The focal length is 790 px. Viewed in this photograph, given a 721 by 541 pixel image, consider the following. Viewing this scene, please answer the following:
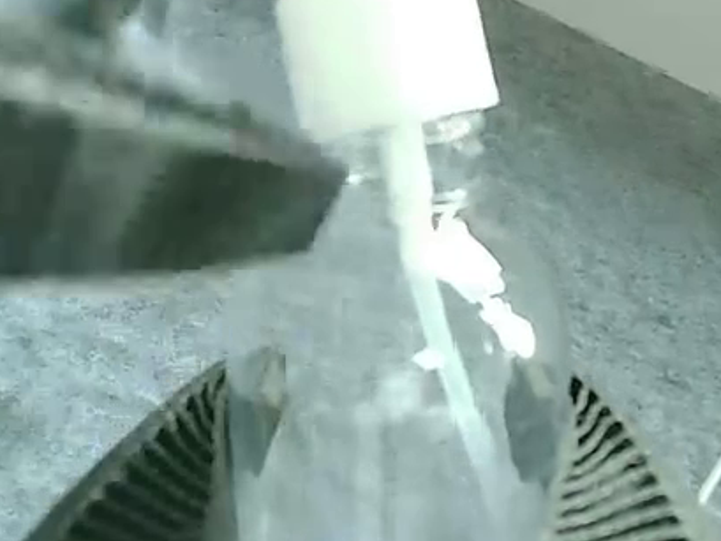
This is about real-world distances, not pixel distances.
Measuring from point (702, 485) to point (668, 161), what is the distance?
0.584 ft

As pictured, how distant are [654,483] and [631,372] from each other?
0.618 ft

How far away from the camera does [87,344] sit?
23.7cm

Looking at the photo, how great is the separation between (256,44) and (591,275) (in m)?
0.19

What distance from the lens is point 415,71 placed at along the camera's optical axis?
0.292 feet

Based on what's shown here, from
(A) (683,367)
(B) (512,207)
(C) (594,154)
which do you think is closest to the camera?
(A) (683,367)

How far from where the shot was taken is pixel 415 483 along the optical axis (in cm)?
9.4

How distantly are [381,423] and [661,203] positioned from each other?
286 mm

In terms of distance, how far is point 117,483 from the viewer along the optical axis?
0.303 feet

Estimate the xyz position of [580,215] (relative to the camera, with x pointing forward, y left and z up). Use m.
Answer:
(0.326, -0.092, 0.023)

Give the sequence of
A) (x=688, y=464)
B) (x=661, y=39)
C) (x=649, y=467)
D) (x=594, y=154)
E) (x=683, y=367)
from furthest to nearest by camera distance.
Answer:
(x=661, y=39)
(x=594, y=154)
(x=683, y=367)
(x=688, y=464)
(x=649, y=467)

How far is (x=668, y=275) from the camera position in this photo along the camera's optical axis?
30.9cm

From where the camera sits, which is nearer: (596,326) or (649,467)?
(649,467)

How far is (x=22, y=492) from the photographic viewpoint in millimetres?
204

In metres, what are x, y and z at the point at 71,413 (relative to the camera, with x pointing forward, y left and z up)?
(0.221, 0.078, -0.038)

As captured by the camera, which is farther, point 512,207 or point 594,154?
point 594,154

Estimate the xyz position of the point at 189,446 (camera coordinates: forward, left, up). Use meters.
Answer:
(0.104, 0.022, -0.022)

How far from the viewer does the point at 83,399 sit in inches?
8.84

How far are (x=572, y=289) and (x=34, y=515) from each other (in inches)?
7.45

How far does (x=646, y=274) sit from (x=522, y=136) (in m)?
0.09

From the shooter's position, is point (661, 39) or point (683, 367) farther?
point (661, 39)

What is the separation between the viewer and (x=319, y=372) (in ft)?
0.31

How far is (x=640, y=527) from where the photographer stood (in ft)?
0.28
